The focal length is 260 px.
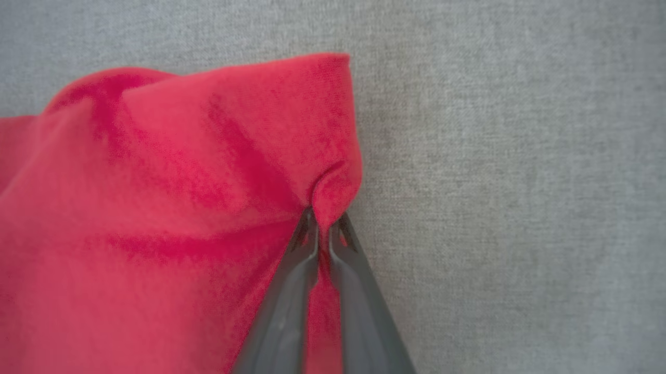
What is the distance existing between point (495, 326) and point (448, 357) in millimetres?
22

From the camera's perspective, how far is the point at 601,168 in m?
0.082

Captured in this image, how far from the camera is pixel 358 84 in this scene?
0.091 m

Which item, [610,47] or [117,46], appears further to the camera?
[117,46]

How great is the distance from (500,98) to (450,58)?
22mm

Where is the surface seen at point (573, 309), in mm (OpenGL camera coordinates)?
(86, -45, -87)

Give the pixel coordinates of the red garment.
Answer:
(156, 208)

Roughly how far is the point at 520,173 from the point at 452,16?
58 mm

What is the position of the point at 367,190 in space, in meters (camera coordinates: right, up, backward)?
(0.013, -0.002, -0.094)

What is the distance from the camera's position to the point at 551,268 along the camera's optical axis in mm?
87

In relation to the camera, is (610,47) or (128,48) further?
(128,48)

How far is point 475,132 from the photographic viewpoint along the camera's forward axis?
0.285 feet

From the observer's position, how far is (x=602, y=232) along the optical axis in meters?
0.083

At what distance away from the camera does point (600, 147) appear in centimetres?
8.1

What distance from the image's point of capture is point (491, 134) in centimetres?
8.6

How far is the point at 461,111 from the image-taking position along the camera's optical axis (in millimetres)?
87

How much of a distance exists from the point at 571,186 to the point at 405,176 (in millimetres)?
55
